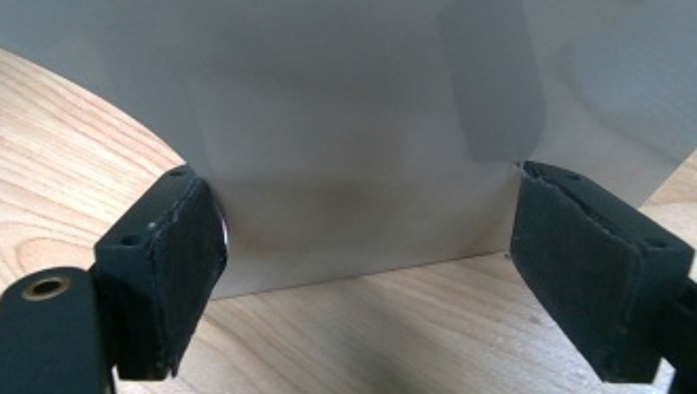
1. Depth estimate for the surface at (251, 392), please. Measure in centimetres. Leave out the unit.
12.8
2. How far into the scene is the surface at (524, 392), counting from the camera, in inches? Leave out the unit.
4.9
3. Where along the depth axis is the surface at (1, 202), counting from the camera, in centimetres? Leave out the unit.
16.6
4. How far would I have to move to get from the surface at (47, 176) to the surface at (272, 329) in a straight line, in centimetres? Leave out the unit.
11.0
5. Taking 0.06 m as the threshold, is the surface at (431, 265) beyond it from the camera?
Yep.
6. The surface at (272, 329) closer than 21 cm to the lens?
Yep.
